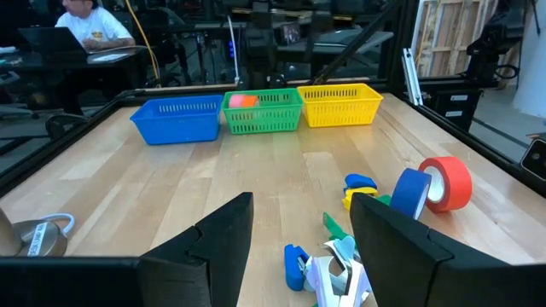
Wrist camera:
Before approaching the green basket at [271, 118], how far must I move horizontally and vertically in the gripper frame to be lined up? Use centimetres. Left 1.8 centimetres, then down 5.2 centimetres
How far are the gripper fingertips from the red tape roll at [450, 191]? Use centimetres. ~25.4 centimetres
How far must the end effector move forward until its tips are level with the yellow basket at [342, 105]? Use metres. ~0.423 metres
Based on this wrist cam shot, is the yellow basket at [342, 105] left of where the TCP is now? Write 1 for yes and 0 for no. 0
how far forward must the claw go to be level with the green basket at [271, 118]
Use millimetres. ~404 millimetres
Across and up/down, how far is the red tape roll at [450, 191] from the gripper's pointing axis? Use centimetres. Right 17.5 centimetres, then down 7.9 centimetres
